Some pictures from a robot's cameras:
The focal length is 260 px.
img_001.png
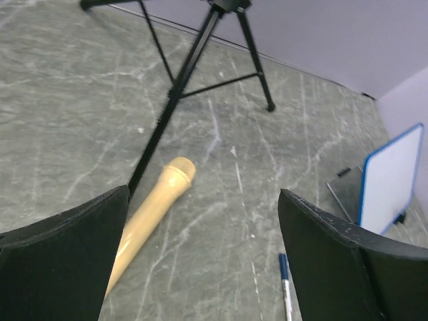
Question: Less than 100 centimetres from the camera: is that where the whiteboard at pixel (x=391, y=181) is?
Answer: Yes.

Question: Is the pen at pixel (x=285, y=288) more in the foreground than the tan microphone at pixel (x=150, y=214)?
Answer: No.

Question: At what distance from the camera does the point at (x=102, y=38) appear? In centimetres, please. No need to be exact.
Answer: 48 centimetres.

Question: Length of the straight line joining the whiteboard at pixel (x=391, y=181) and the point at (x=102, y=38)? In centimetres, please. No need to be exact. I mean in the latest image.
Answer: 64 centimetres.

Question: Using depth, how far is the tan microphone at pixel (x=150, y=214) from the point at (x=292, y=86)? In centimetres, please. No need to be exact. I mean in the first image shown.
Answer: 54 centimetres.

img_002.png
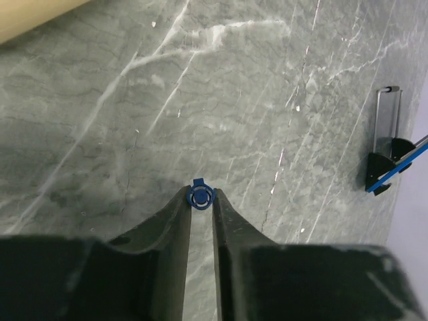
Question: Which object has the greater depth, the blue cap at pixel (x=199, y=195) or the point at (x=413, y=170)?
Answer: The point at (x=413, y=170).

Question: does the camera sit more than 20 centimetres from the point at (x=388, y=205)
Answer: Yes.

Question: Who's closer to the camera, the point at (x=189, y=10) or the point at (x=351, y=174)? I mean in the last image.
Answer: The point at (x=189, y=10).

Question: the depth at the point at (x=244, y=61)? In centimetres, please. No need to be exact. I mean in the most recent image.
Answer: 19 centimetres.

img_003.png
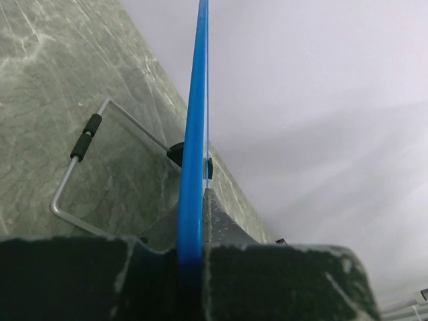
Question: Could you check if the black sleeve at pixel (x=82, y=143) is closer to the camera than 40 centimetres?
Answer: Yes.

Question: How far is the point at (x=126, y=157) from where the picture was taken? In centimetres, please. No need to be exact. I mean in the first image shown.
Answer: 40 centimetres.

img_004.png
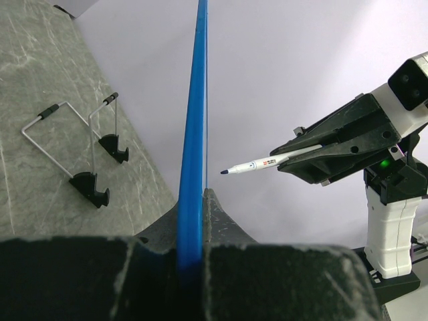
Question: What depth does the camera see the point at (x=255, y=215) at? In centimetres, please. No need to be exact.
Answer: 78 centimetres.

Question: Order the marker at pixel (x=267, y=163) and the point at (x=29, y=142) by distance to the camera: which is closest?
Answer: The marker at pixel (x=267, y=163).

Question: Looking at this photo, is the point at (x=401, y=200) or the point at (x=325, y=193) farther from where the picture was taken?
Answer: The point at (x=325, y=193).

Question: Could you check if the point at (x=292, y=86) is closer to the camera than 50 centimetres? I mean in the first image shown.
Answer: No.

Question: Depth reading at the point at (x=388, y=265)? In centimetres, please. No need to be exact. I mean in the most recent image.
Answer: 45 centimetres.

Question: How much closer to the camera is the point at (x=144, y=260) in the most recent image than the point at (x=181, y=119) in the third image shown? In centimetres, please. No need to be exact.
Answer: 41 centimetres.

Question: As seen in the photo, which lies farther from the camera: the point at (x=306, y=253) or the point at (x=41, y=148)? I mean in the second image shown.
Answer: The point at (x=41, y=148).

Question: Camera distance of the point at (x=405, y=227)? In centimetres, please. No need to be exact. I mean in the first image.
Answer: 65 centimetres.

